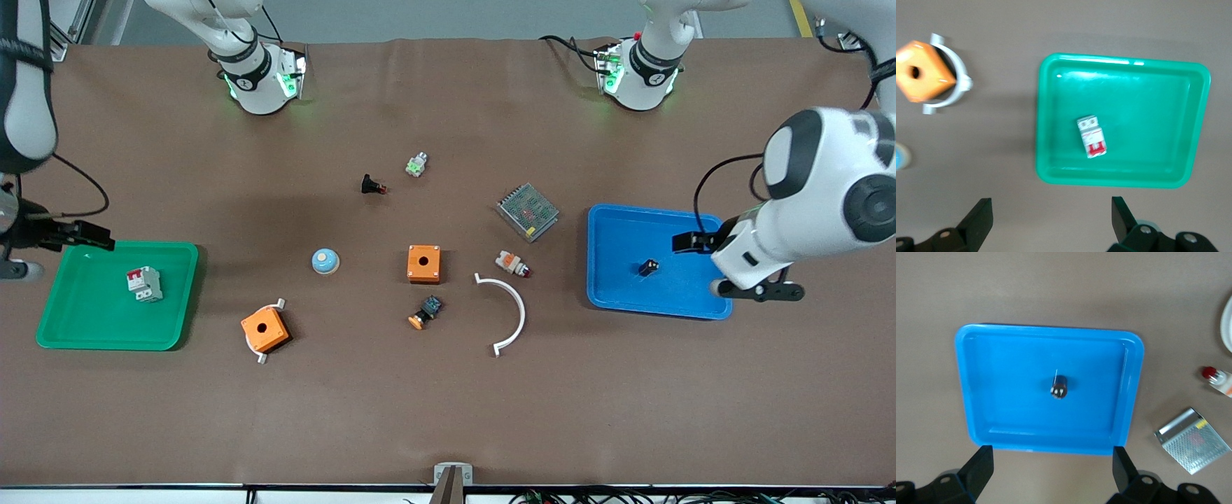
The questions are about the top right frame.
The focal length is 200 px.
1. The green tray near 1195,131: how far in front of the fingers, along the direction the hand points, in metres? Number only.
0.247
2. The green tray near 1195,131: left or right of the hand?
right
